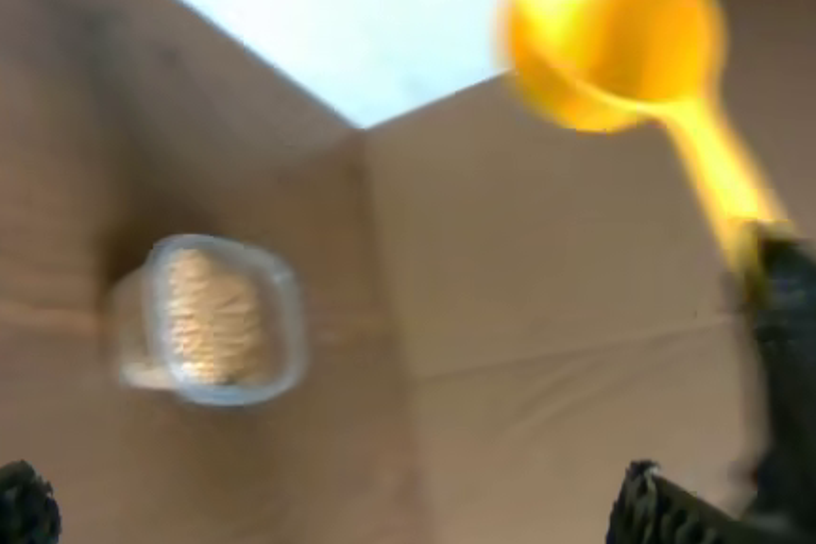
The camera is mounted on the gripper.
Does the TCP fall short of the beans seen at x=203, y=316 after 10 centimeters along its heading? Return a boolean. true
What's the horizontal offset of the beans seen at x=203, y=316 from the tool tip in this view? Answer in centimetres. 9.9 centimeters to the left
